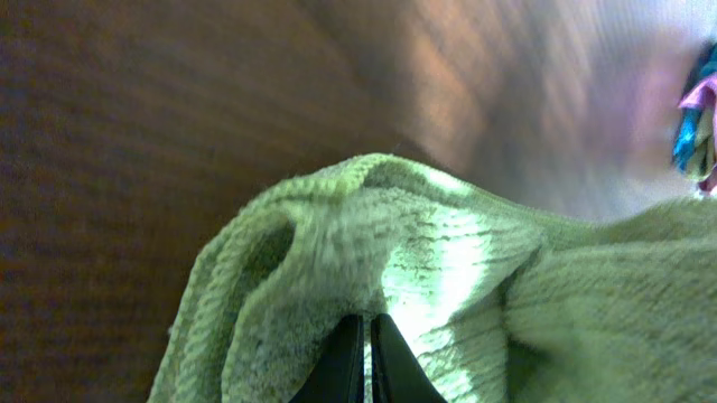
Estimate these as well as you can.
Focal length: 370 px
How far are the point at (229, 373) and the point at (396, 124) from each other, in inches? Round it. Around 3 inches
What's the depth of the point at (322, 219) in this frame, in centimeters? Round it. Around 8 centimeters
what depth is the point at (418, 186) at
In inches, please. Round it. Around 4 inches
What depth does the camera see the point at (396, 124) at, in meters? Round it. Around 0.10 meters
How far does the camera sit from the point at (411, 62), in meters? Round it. Around 0.09 meters
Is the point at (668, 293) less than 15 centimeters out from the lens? Yes
